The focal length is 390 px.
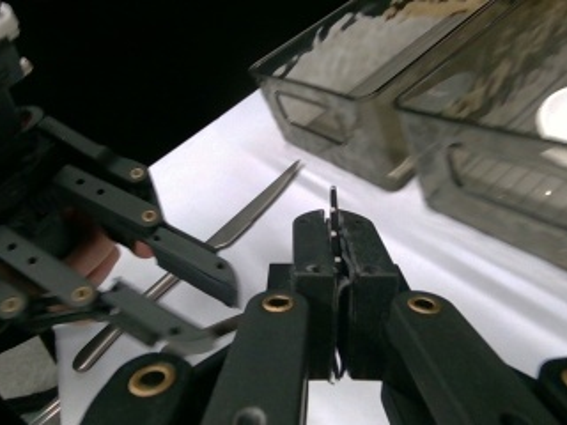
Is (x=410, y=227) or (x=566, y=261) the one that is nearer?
(x=566, y=261)

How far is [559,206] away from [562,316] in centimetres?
4.9

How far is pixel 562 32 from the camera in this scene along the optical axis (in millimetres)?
265

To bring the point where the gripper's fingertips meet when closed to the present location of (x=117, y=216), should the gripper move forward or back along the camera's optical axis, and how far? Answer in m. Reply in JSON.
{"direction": "forward", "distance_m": 0.049}

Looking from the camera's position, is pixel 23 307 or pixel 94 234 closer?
pixel 23 307

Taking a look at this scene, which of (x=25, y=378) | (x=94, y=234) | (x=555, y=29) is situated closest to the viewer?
(x=94, y=234)

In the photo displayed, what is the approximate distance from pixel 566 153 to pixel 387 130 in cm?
11.0

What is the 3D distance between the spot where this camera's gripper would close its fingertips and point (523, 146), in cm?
9.5

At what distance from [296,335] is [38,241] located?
162 mm

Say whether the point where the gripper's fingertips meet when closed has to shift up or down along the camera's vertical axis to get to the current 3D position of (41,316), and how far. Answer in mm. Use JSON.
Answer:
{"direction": "down", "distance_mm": 31}

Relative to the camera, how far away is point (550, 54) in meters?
0.265

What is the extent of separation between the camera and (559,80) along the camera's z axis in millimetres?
273

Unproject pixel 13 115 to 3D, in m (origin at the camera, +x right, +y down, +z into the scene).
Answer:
(-0.114, -0.041, 0.164)

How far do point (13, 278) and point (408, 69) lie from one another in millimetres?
218

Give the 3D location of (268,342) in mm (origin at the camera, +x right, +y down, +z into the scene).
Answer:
(-2, 20, 59)

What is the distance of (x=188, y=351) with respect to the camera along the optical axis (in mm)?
136

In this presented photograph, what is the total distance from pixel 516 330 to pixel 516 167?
72 mm

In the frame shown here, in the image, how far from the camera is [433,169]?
0.677 feet

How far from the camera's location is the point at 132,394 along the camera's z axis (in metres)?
0.052

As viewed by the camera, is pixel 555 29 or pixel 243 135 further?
pixel 243 135

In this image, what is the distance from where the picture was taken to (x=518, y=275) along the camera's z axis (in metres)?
0.184

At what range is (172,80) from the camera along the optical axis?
2.249 feet

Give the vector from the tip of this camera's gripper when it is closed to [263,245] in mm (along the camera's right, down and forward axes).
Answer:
(-26, 18, 175)

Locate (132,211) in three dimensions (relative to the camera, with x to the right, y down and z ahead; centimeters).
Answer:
(-6.2, 0.0, 15.9)

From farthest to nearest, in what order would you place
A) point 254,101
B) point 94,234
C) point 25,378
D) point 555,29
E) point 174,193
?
point 25,378, point 254,101, point 174,193, point 555,29, point 94,234

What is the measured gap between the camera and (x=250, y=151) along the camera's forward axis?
398 mm

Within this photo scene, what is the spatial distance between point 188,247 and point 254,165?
229 mm
